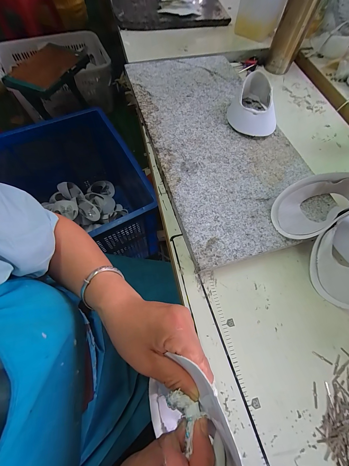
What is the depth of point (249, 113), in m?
0.446
